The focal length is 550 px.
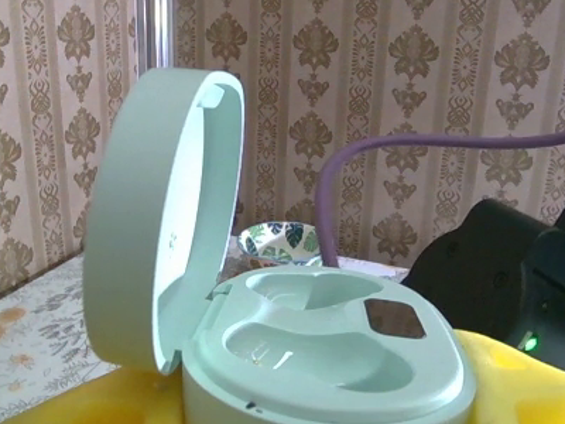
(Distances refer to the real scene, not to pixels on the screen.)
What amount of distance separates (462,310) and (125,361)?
0.533 feet

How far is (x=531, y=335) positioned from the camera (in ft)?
0.619

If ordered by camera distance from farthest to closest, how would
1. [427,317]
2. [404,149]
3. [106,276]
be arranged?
1. [404,149]
2. [427,317]
3. [106,276]

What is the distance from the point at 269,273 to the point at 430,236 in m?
0.735

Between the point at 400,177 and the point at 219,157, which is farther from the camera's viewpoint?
the point at 400,177

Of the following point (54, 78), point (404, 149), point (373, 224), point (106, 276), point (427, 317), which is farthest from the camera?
point (373, 224)

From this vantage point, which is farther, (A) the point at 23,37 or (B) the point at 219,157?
(A) the point at 23,37

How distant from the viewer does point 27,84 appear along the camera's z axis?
0.667 m

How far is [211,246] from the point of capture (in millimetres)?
100

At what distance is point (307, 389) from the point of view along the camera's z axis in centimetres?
6.3

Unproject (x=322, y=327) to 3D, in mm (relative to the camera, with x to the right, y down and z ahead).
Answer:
(6, 16, 80)

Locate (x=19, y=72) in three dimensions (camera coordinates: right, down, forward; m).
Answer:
(-0.309, -0.164, 0.653)

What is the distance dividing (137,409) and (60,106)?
723 millimetres

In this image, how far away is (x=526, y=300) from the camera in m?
0.188

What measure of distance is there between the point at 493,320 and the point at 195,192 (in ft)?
0.455

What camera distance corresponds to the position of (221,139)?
0.096 m

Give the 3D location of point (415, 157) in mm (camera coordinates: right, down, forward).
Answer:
(190, -78, 771)

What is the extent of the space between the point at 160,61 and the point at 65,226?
0.928 feet

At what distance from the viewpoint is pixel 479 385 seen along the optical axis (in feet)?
0.231

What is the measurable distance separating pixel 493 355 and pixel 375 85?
28.26 inches

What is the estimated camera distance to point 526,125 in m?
0.703

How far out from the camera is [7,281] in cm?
69.7

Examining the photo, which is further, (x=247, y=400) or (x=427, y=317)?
(x=427, y=317)
